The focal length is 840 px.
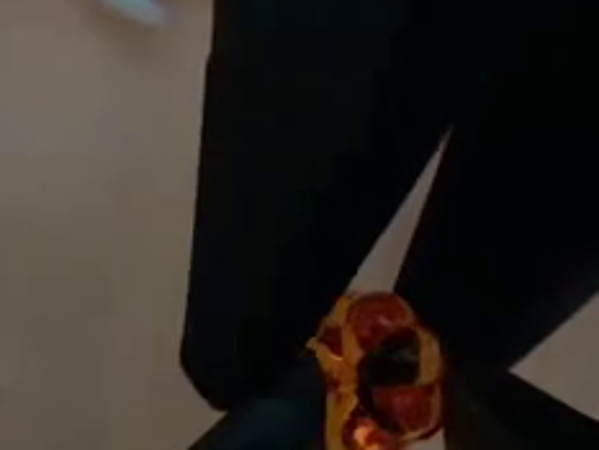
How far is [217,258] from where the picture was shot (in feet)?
0.321

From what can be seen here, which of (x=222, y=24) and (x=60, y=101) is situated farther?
(x=60, y=101)

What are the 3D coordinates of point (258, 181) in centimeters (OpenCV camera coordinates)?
(-0.4, -0.5, 9.2)

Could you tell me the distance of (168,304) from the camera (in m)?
0.159

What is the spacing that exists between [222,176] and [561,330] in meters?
0.128

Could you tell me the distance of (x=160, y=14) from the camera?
6.99 inches

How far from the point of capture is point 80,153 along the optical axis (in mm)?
162

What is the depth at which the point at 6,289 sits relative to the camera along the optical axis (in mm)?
147

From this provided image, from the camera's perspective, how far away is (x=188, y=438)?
0.152 m

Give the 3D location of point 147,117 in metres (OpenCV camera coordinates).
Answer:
(-0.031, -0.022, 0.170)

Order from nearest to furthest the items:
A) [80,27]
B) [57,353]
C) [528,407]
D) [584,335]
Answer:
[528,407]
[57,353]
[80,27]
[584,335]

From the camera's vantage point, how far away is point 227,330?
9.7 centimetres

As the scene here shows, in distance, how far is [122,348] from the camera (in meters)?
0.152

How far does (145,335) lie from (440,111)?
0.090 meters

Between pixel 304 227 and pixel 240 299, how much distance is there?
13 millimetres

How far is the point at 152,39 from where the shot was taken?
177mm

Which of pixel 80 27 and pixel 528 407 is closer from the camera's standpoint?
pixel 528 407

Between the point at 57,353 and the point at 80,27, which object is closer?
the point at 57,353

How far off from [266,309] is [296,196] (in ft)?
0.045

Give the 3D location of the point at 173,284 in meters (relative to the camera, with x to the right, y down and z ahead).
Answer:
(-0.024, 0.011, 0.161)

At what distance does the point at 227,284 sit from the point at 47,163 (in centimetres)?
7.6

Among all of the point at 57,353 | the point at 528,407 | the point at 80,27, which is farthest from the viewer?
the point at 80,27

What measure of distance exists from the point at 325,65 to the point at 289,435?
0.037 metres
